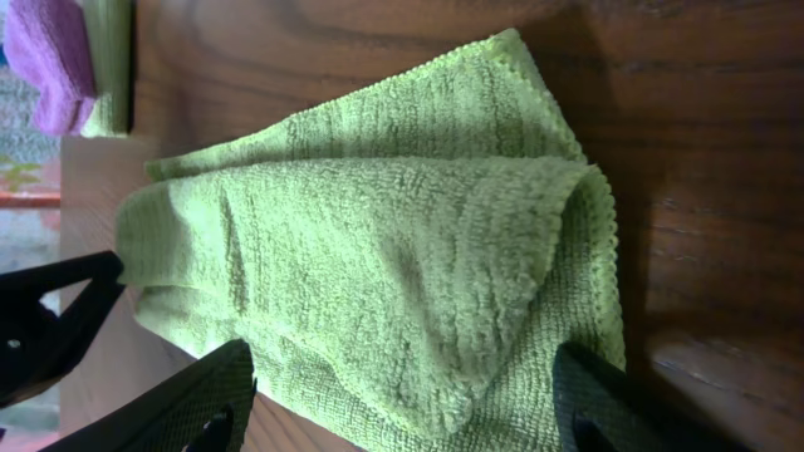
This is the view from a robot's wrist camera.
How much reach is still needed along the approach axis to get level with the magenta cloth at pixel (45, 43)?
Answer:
28 cm
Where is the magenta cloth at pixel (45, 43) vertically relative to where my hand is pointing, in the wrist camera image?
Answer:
up by 7 cm
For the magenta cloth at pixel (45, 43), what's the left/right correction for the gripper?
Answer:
left by 28 cm
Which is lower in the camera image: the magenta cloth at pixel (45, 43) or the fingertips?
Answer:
the fingertips
